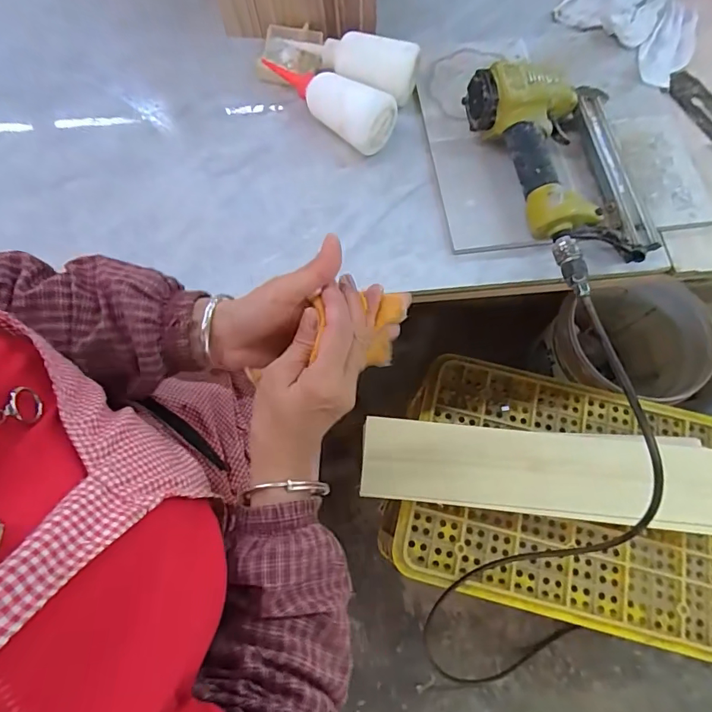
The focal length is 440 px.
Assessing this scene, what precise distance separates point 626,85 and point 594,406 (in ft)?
1.75

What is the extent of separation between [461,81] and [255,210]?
311 millimetres

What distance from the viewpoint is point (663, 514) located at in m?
0.71

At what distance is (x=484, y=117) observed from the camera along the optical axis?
1.602ft

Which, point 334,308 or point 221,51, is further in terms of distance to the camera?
point 221,51

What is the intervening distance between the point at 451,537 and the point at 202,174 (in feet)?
2.20

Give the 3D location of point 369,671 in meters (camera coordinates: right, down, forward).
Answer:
(0.029, 0.681, 0.958)

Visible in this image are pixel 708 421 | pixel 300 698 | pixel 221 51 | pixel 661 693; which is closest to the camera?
pixel 300 698

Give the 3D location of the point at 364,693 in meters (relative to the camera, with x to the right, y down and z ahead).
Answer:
(0.017, 0.717, 0.945)

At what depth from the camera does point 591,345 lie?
1.08 metres

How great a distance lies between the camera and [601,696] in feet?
3.10

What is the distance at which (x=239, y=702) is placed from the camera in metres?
0.25

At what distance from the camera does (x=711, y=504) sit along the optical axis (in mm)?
717

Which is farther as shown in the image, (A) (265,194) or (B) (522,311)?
(B) (522,311)

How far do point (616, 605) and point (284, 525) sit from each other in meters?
0.72

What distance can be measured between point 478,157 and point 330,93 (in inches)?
7.37

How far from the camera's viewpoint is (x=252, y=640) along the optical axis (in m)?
0.28

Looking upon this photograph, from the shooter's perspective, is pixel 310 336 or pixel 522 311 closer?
pixel 310 336

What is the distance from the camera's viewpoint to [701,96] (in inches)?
21.87

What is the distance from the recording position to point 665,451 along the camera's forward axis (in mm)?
740

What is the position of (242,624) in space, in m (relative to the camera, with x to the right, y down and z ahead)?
(-0.072, 0.171, 0.283)

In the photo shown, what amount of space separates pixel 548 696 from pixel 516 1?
1265 mm

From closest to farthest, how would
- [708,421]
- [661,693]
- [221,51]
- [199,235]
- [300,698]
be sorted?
[300,698]
[199,235]
[221,51]
[708,421]
[661,693]
